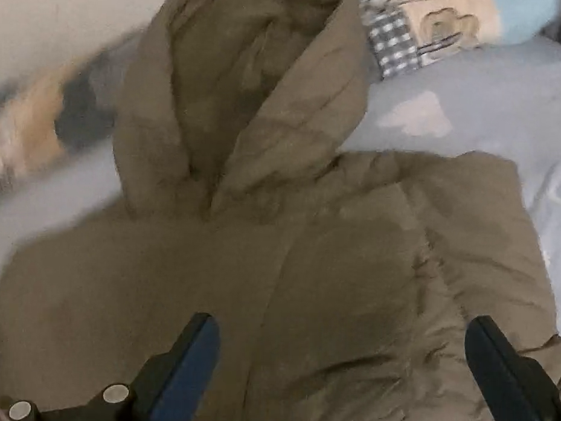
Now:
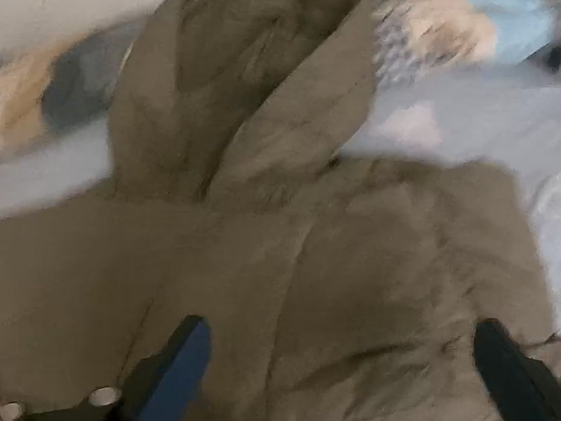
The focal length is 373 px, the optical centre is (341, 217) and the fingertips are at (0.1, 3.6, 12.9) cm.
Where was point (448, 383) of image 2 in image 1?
[431, 393]
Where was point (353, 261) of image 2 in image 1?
[338, 269]
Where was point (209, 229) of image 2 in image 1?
[203, 243]
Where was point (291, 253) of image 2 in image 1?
[277, 265]
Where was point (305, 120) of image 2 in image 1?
[302, 122]
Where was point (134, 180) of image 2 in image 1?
[141, 196]
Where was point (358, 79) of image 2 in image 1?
[350, 76]
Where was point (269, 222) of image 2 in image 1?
[259, 232]
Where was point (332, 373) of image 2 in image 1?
[308, 384]
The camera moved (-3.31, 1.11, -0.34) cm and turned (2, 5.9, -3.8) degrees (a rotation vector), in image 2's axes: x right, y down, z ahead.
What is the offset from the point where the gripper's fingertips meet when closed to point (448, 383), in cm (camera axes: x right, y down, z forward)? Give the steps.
In image 1: (431, 393)
Lens distortion: large, but it has little effect on this depth
Corrected for the turn = (431, 393) rotated by (-2, -5.9, 3.8) degrees = (380, 410)
Parallax in x = 380 - 448 = -68 px
Pixels from centre = 380 - 341 = 39 px
Depth = (focal length * move right - pixels from centre * move ahead) / parallax = (373 * (-3.31) - 39 * (-0.34)) / (-68) = (-1234.63 - (-13.26)) / (-68) = -1221.37 / (-68) = 18.0 cm
Right of the camera ≈ 5.8 cm
Down from the camera ≈ 8.9 cm
From the fingertips = (right, down, depth) - fingertips = (5.8, 8.9, 18.0) - (0.1, 3.6, 12.9) = (5.7, 5.3, 5.1) cm
Between the fingers? no
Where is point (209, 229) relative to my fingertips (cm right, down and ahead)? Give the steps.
In image 1: (203, 243)
Lens distortion: small
Corrected for the turn = (203, 243) rotated by (-2, -5.9, 3.8) degrees = (155, 247)
Parallax in x = 155 - 209 = -54 px
Pixels from centre = 155 - 341 = -186 px
Depth = (focal length * move right - pixels from centre * move ahead) / parallax = (373 * (-3.31) - (-186) * (-0.34)) / (-54) = (-1234.63 - 63.24) / (-54) = -1297.87 / (-54) = 24.0 cm
Right of the camera ≈ -8.8 cm
Down from the camera ≈ 0.8 cm
From the fingertips = (right, down, depth) - fingertips = (-8.8, 0.8, 24.0) - (0.1, 3.6, 12.9) = (-8.9, -2.8, 11.1) cm
Between the fingers? no
